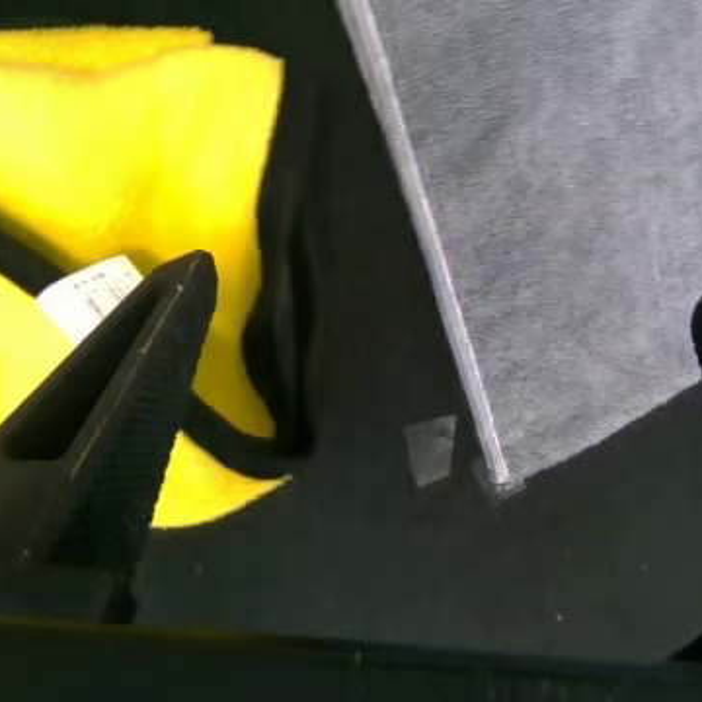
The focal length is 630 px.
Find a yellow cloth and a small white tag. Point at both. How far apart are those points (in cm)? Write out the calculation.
Yellow cloth: pixel (92, 127), depth ~ 14.9 cm
Small white tag: pixel (82, 295), depth ~ 15.0 cm
Offset across the image ~ 4.0 cm
Depth offset = 15.0 - 14.9 = 0.1 cm
Distance = sqrt(offset across the image**2 + depth offset**2) = sqrt(4.0**2 + 0.1**2) = 4.0 cm
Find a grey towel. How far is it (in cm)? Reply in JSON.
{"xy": [660, 149], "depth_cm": 23.5}
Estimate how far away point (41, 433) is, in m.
0.081
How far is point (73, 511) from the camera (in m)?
0.070
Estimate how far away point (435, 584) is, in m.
0.272
